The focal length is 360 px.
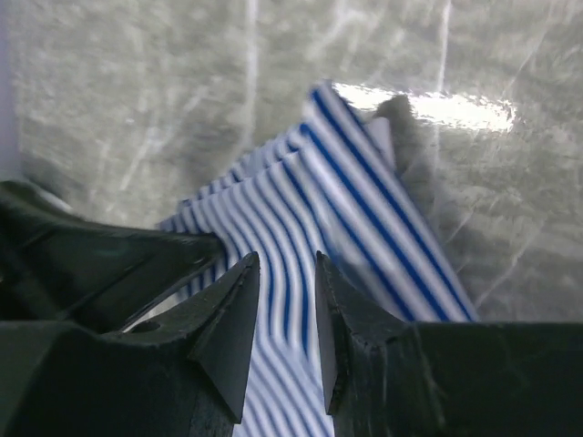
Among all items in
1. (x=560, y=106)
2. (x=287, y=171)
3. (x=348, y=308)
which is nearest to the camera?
(x=348, y=308)

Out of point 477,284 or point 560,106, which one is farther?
point 477,284

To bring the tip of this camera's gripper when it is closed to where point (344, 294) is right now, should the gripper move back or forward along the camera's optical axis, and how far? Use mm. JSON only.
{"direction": "back", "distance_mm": 52}

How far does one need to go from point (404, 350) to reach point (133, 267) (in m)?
0.184

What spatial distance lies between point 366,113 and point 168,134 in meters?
0.166

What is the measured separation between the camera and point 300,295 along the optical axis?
19.1 cm

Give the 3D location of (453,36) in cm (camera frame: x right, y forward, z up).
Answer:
(6.0, 13.8, 7.0)

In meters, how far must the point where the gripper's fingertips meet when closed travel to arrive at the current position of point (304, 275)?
0.042

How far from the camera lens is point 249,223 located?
206mm

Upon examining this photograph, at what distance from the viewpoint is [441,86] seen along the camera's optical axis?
0.144 m

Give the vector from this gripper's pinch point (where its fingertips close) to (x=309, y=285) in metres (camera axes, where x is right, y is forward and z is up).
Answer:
(0.011, 0.038, -0.017)

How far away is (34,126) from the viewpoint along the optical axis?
459 millimetres

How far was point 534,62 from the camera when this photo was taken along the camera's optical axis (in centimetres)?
12.3

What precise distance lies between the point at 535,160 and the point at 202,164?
0.642ft

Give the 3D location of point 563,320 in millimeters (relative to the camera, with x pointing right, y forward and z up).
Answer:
(98, 131, -38)

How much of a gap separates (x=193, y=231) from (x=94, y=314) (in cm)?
7.2

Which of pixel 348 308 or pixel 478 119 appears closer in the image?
pixel 348 308

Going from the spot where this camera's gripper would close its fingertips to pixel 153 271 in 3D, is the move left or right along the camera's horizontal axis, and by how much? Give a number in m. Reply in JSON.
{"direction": "left", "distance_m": 0.073}

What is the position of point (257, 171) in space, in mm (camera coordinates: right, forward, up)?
(-23, 199, 25)

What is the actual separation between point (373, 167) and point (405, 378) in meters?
0.119

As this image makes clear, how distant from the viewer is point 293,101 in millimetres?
191

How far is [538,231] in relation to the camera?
131mm

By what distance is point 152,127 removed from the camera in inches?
11.10

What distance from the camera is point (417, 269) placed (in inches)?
5.53

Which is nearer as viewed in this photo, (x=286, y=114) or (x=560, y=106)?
(x=560, y=106)

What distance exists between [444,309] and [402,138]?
0.074 meters

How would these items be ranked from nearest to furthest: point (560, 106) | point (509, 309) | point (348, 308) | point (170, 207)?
1. point (348, 308)
2. point (560, 106)
3. point (509, 309)
4. point (170, 207)
